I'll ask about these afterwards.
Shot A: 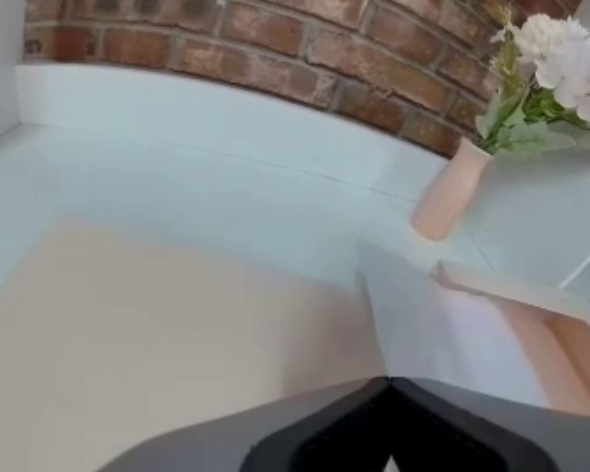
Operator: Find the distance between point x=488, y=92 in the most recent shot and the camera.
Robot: Approx. 0.334 metres
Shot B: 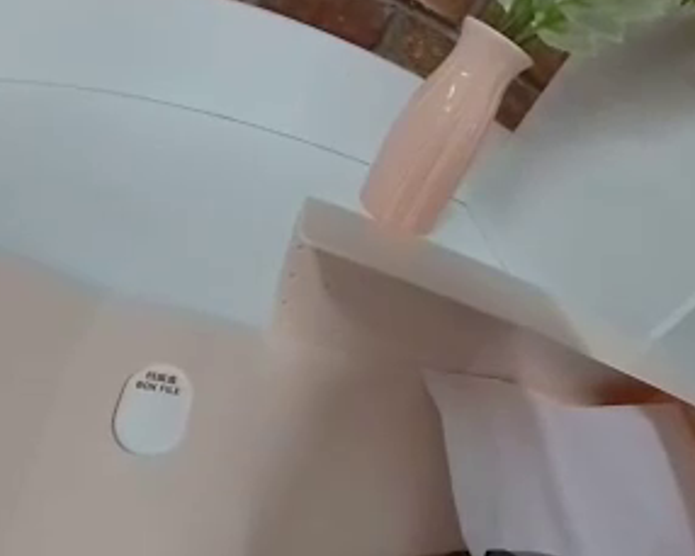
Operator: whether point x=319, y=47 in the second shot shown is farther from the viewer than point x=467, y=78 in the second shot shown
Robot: Yes
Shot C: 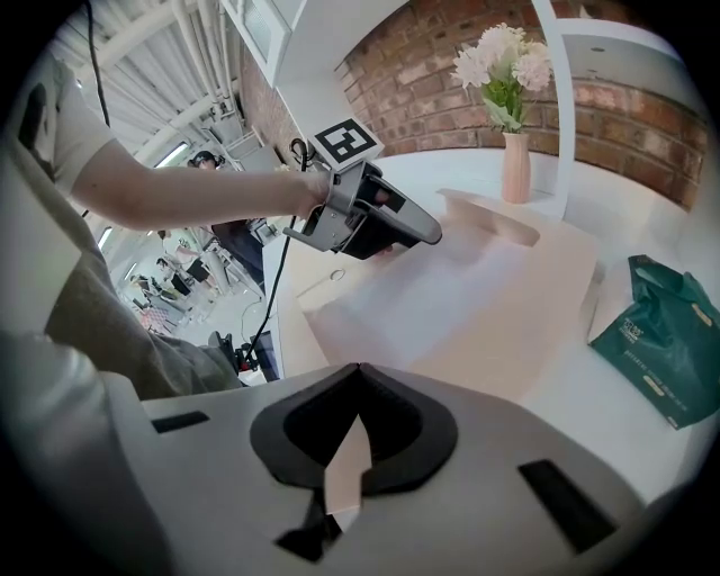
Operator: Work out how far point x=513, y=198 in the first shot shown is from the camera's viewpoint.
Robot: Approx. 0.268 metres
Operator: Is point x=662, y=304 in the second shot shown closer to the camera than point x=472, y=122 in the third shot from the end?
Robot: Yes
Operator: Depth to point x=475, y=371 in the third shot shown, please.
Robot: Approx. 0.126 metres
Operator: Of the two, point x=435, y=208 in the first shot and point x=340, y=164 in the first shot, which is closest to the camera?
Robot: Point x=435, y=208 in the first shot
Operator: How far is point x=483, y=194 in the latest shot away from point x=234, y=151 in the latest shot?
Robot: Approx. 3.436 metres
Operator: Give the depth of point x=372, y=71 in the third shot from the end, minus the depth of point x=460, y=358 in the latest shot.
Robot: 0.203 metres
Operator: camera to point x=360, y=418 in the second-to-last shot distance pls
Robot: Approx. 0.116 metres
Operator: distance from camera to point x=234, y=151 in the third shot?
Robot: Approx. 1.976 metres
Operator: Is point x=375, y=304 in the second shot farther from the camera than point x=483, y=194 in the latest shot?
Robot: No
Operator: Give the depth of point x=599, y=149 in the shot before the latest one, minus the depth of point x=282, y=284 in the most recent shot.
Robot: -0.145 metres
